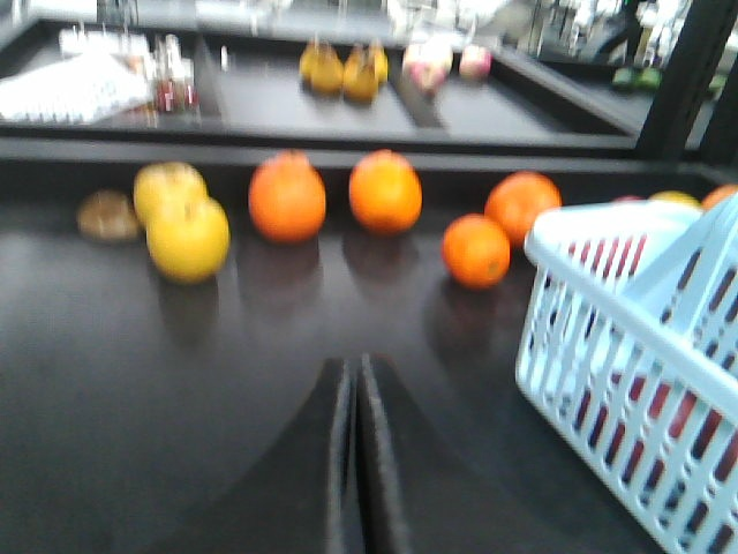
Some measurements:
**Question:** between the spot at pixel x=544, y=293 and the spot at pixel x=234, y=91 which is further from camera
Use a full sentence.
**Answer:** Of the spot at pixel x=544, y=293 and the spot at pixel x=234, y=91, the camera is farther from the spot at pixel x=234, y=91.

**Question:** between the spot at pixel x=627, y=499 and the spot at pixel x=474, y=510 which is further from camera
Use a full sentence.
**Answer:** Of the spot at pixel x=627, y=499 and the spot at pixel x=474, y=510, the camera is farther from the spot at pixel x=627, y=499.

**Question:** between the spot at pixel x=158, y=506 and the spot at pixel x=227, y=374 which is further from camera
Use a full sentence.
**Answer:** Of the spot at pixel x=158, y=506 and the spot at pixel x=227, y=374, the camera is farther from the spot at pixel x=227, y=374.

